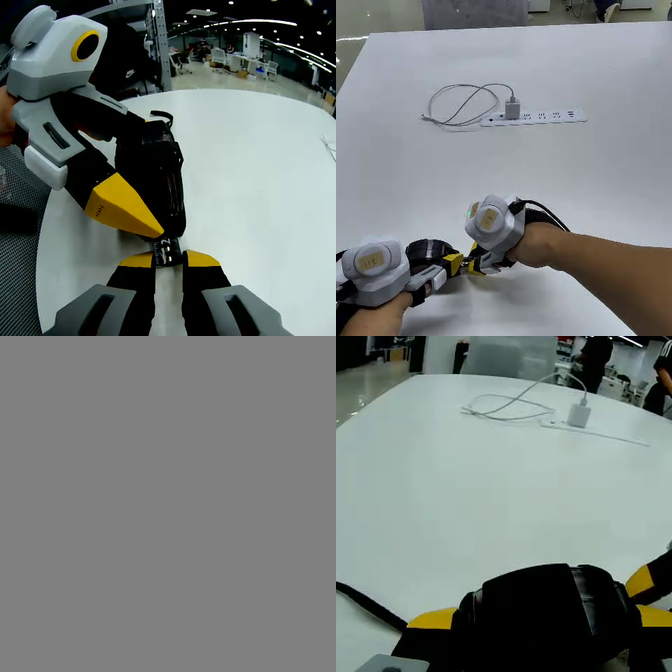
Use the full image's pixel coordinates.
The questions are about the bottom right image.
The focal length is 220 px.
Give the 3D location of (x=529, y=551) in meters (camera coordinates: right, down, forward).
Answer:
(0.023, 0.044, 0.203)

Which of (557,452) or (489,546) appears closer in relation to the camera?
(489,546)

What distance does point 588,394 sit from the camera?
94.3cm

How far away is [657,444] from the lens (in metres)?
0.54

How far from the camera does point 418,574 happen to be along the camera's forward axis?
172 mm

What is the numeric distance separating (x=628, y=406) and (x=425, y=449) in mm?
1095

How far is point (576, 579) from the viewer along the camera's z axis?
0.262ft

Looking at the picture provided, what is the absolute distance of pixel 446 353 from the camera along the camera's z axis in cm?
375.3

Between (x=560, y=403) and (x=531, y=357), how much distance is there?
46.9cm

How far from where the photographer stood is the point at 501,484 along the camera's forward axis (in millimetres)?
276

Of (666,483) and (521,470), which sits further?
(666,483)

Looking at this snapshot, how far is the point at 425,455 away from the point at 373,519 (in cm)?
13.7

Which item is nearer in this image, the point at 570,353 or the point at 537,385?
the point at 537,385

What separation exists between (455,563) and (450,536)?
30 millimetres

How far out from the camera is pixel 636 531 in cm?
23.6

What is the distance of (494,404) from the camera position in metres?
0.54

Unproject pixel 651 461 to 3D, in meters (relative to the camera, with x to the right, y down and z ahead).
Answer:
(0.330, -0.100, 0.420)
